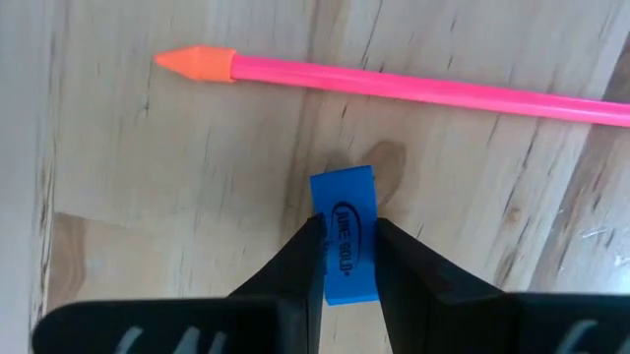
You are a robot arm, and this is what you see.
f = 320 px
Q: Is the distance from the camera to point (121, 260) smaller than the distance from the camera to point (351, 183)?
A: no
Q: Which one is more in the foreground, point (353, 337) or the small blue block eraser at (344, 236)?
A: the small blue block eraser at (344, 236)
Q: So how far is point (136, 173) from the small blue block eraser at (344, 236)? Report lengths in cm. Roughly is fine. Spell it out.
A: seven centimetres
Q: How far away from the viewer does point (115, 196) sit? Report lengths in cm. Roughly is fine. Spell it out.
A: eleven centimetres
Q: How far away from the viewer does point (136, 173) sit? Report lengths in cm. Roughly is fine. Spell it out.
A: eleven centimetres
